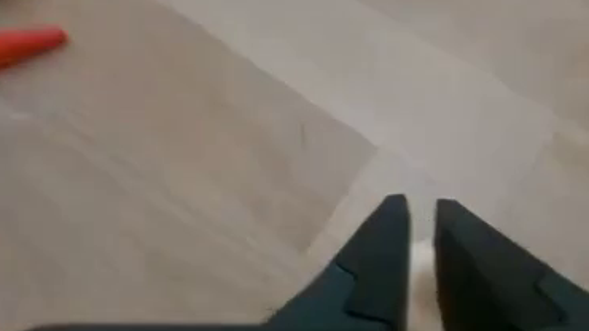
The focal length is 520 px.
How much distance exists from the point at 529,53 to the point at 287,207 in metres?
0.107

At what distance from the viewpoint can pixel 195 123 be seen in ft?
0.701

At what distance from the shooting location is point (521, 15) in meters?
0.184

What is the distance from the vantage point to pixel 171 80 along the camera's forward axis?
0.725 feet

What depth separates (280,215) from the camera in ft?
0.640

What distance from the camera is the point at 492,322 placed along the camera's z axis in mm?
69

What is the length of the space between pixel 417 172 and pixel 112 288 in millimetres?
122

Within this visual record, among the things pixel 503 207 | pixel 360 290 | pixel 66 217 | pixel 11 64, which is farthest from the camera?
pixel 11 64

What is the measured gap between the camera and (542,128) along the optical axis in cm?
17.3

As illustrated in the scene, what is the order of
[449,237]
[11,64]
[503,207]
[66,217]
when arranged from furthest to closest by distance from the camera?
[11,64] → [66,217] → [503,207] → [449,237]

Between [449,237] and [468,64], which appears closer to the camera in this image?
[449,237]

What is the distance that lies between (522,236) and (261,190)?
0.314ft

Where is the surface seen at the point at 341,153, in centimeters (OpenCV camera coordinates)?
(1.8, -0.5, 19.3)

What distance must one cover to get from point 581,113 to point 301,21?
0.114 metres

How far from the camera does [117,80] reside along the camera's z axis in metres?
0.228

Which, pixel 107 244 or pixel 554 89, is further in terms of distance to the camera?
pixel 107 244

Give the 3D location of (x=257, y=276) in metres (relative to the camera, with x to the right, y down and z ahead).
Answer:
(-0.012, 0.039, 0.193)

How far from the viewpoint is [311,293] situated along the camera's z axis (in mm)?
67

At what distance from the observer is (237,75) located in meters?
0.213

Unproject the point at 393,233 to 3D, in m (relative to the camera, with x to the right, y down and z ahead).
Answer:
(0.017, 0.011, 0.085)

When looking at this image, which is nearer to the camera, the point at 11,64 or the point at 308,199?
the point at 308,199

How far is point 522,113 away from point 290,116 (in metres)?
0.087
